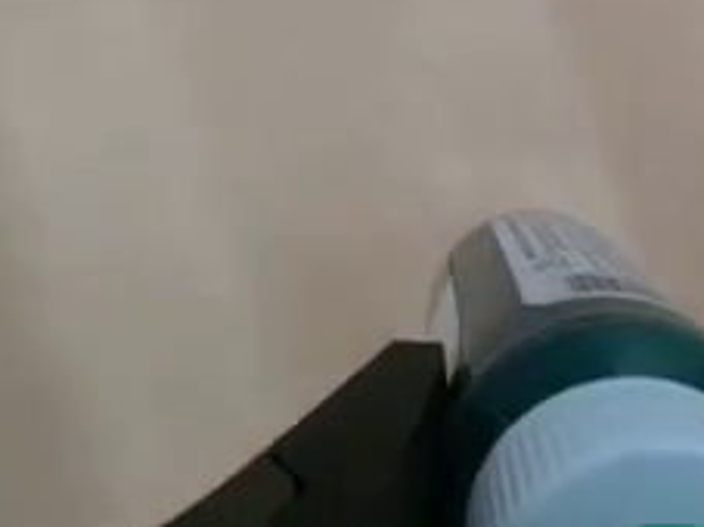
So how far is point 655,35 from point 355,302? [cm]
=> About 9.8 cm apart.
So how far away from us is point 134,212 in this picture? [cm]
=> I'd say 24.0 cm.
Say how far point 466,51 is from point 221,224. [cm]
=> They're about 7.1 cm apart.
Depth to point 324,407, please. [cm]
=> It's 8.5 cm away.
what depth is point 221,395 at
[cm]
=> That's 24.0 cm.
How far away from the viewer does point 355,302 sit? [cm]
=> 24.0 cm or so.
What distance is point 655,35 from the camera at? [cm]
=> 23.9 cm or so.
